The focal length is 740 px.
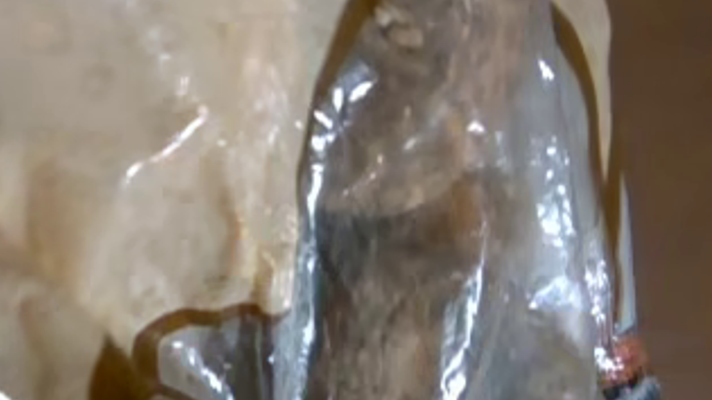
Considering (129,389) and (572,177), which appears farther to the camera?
(572,177)

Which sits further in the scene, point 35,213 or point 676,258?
point 676,258

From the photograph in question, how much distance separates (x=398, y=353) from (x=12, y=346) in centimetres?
5.6

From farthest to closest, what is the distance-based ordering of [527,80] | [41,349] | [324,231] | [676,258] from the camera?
[676,258]
[527,80]
[324,231]
[41,349]

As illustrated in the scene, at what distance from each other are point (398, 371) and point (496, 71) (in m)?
0.054

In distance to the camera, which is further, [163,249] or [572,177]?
[572,177]

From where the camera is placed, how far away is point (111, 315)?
0.311ft

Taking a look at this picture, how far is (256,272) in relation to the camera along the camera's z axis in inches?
4.09

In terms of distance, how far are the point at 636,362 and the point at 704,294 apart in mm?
29

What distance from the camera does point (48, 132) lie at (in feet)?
0.307

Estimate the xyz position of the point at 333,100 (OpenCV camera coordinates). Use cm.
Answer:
(-0.4, -1.5, 11.5)

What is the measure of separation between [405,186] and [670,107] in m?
0.079

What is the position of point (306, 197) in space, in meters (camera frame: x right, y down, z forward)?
(-0.008, 0.000, 0.111)

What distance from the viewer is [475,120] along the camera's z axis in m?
0.126

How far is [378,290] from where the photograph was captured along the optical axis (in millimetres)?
114

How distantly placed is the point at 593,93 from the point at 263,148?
0.074 metres

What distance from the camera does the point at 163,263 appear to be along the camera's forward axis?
9.8 cm

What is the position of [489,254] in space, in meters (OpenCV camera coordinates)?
(0.021, 0.009, 0.123)

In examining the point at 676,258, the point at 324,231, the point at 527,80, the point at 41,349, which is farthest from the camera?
the point at 676,258

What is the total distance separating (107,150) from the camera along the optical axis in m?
0.097

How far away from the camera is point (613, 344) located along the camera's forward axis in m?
0.149

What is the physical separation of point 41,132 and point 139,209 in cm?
1.6

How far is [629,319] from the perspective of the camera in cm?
15.9
